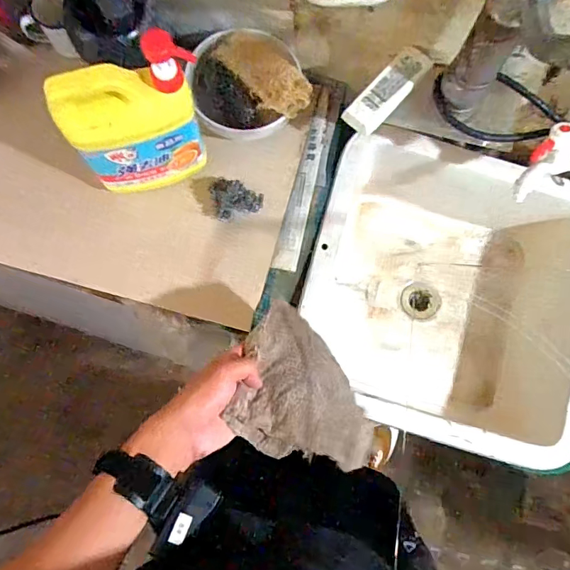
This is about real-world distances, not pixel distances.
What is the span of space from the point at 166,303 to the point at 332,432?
0.313 meters

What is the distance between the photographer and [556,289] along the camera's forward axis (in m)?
0.825

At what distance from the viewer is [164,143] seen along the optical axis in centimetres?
54.3

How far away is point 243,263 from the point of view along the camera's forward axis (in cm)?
64.5

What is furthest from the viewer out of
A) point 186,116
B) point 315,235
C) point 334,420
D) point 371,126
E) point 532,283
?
point 532,283

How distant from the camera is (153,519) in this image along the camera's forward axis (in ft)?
1.289

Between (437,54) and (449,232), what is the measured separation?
0.379 metres

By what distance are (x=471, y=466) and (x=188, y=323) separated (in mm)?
1011

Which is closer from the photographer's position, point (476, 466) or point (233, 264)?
point (233, 264)

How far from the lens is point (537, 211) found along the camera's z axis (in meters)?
0.791

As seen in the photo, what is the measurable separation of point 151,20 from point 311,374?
19.12 inches

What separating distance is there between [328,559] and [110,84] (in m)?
0.513

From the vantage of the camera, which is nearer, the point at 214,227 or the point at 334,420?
the point at 334,420

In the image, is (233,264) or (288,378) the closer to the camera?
(288,378)

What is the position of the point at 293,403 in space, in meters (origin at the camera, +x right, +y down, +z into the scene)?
(0.008, 0.119, 0.465)

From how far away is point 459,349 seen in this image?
2.787 feet

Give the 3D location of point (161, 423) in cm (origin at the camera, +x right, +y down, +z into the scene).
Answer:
(-11.1, 12.5, 41.7)

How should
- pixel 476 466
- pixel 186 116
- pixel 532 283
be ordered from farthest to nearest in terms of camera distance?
pixel 476 466
pixel 532 283
pixel 186 116

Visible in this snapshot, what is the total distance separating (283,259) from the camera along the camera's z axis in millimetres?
662

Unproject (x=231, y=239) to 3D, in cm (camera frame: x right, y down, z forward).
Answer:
(-7.5, -6.3, 64.3)

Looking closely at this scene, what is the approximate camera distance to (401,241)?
0.890m

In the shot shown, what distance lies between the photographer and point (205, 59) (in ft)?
2.085

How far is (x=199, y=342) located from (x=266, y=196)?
0.768 feet
